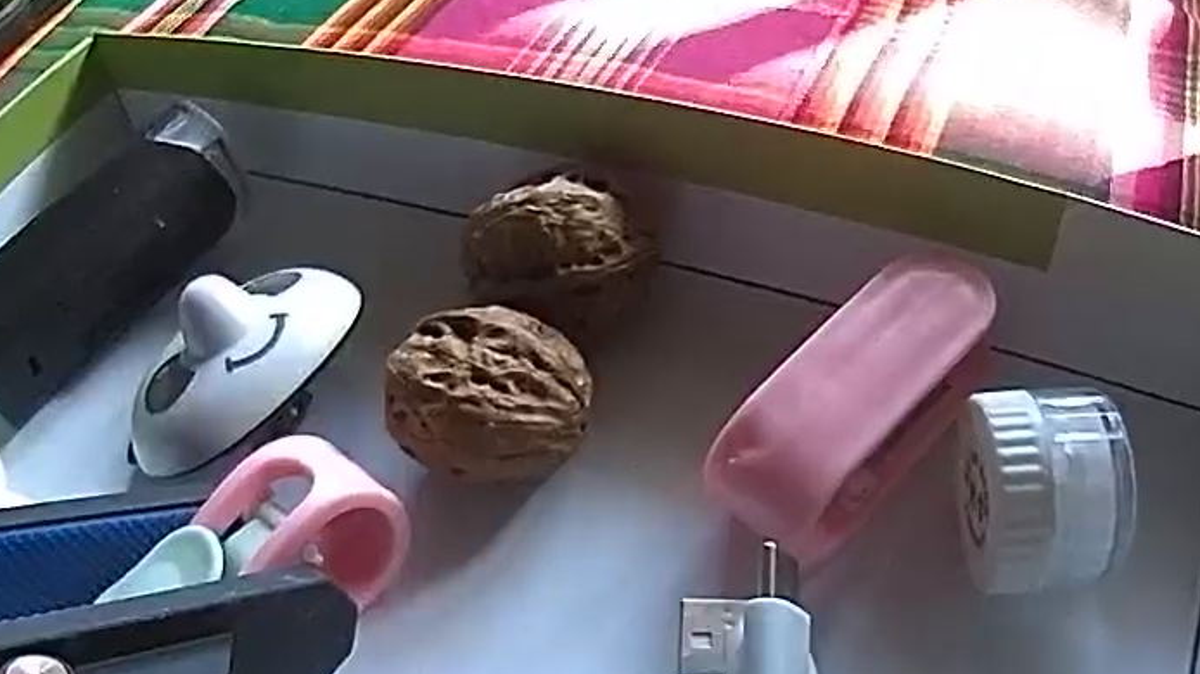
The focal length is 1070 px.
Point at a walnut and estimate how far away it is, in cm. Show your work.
Location: (490, 394)
Opposite edges: (386, 394), (592, 394)
Apparent size = 592 - 386 = 206 px
True size ≈ 2.9 cm
Depth = focal length * true size / apparent size = 1070 * 2.9 / 206 = 15.1 cm
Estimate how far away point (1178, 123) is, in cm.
21.3
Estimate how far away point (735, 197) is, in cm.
16.6
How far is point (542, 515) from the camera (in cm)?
15.5
